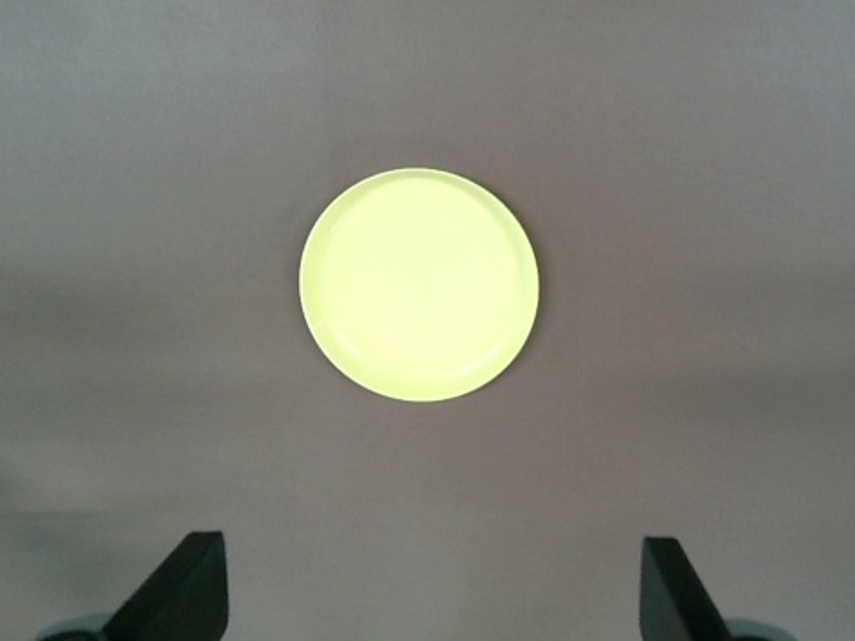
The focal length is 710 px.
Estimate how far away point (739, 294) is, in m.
0.56
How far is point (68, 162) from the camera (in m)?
0.55
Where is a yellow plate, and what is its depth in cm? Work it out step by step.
Pixel: (420, 281)
Opposite edges: (299, 284), (536, 284)
Size in the image = 536 - 299 = 237 px
Real size ≈ 18.5 cm
Distance = focal length · real size / size in the image = 710 · 18.5 / 237 = 55.4 cm
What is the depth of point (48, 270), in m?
0.57
